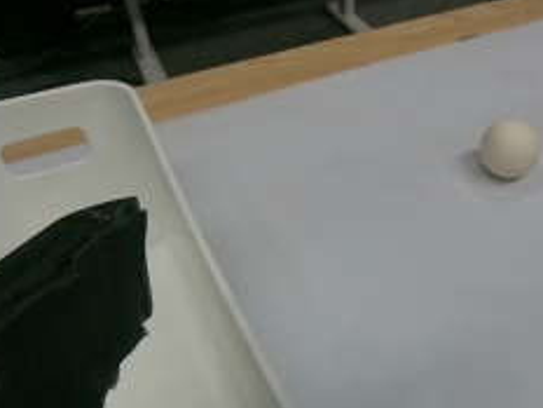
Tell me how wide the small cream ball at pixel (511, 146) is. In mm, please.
Close to 39 millimetres.
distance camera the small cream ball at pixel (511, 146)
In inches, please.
I'd say 13.0 inches.
